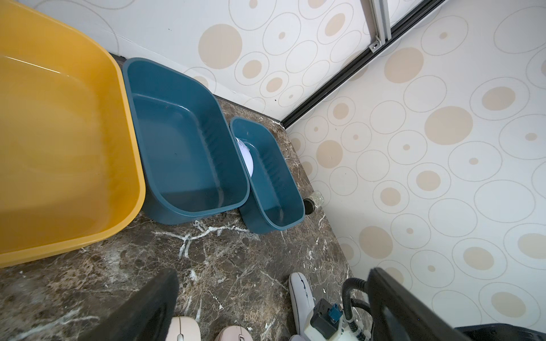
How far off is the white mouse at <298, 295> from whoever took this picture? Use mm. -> Close to 367 millimetres.
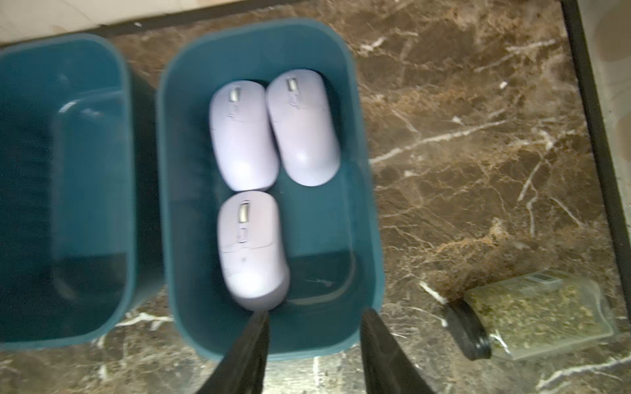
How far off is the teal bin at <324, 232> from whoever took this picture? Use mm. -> Close to 226 millimetres.
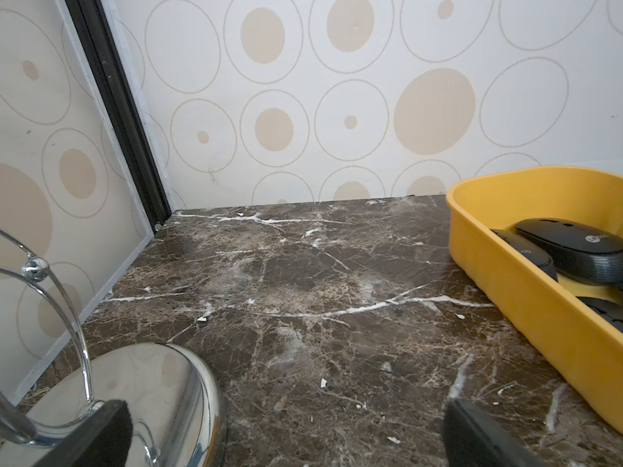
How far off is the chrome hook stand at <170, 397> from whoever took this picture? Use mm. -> Close to 209 millimetres.
